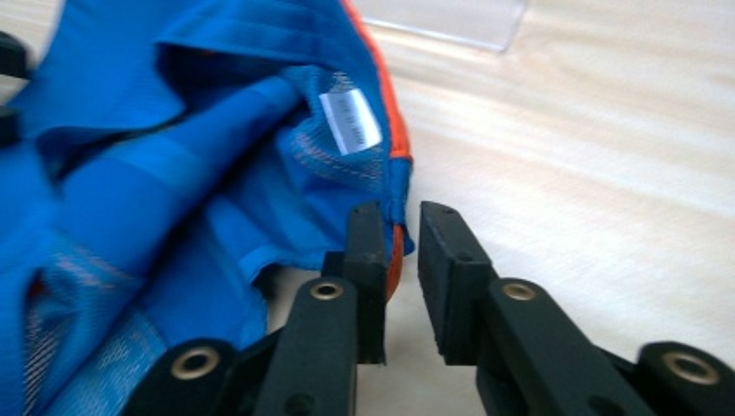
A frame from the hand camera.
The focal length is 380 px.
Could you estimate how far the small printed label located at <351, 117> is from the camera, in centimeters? 14.4 centimeters
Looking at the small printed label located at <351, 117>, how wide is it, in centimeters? 1.7 centimeters
